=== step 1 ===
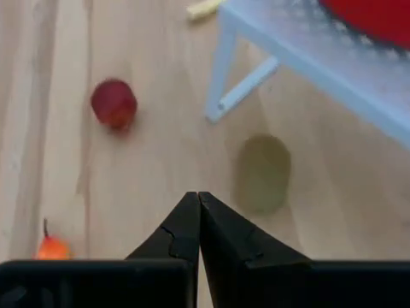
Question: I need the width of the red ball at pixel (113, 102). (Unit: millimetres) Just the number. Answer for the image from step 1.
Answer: 44

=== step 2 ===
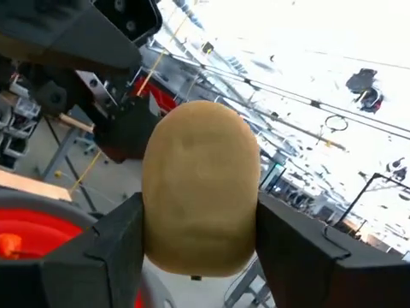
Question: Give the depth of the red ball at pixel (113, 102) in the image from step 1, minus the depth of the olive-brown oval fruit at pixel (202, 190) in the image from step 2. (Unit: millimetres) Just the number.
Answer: 170

